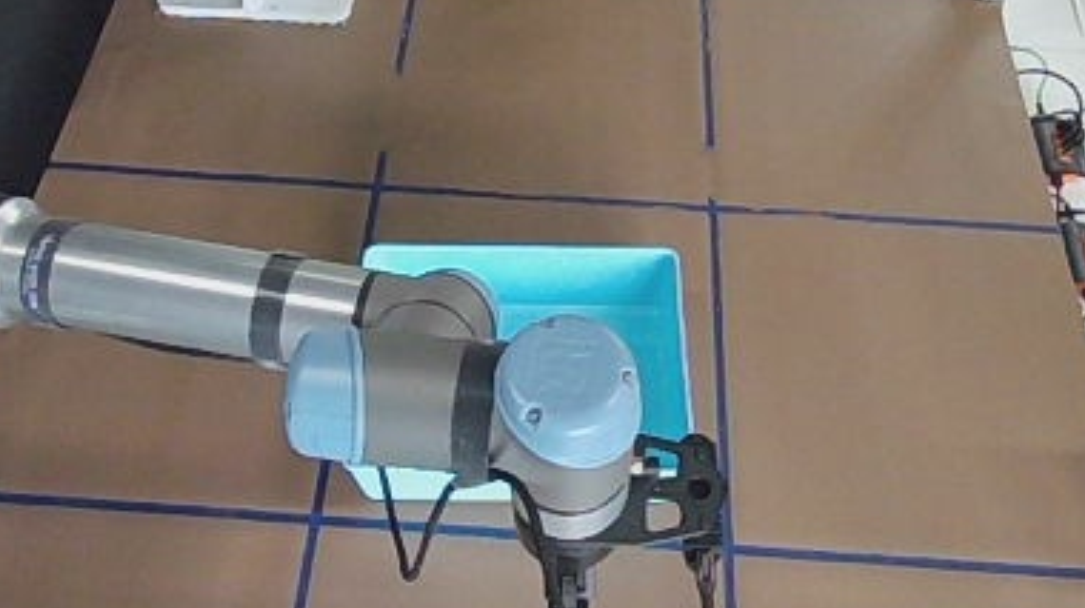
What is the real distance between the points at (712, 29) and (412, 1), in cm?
40.7
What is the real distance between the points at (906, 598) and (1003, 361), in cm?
29.1
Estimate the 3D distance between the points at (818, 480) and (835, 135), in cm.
45.7
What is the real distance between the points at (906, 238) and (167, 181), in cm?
87.2
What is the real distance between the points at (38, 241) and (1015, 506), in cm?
91.0
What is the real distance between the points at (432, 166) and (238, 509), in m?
0.456
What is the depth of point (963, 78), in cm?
135.5
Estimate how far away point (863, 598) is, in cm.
98.0
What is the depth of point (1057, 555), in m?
1.004
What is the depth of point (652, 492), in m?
0.663
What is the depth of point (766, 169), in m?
1.271
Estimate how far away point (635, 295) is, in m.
1.151
